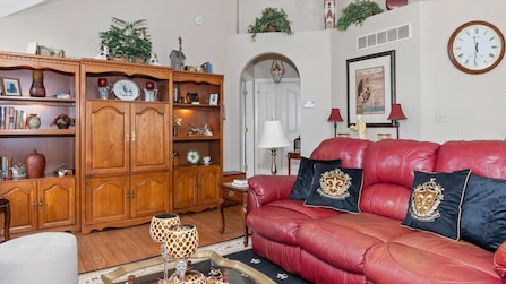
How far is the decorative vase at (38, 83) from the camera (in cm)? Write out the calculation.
Endpoints: (37, 69), (37, 97)
Actual size ≈ 31.1 cm
Size in pixels = 97 - 69 = 28 px
Focal length ≈ 340 px
Depth = focal length × actual size / size in pixels = 340 × 31.1 / 28 = 377.6 cm
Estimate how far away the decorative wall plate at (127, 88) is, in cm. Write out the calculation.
Endpoints: (112, 90), (140, 90)
Actual size ≈ 35.8 cm
Size in pixels = 140 - 112 = 28 px
Depth = focal length × actual size / size in pixels = 340 × 35.8 / 28 = 434.7 cm
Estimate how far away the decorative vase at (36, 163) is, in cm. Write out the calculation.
Endpoints: (35, 149), (35, 178)
Actual size ≈ 31.7 cm
Size in pixels = 178 - 149 = 29 px
Depth = focal length × actual size / size in pixels = 340 × 31.7 / 29 = 371.7 cm
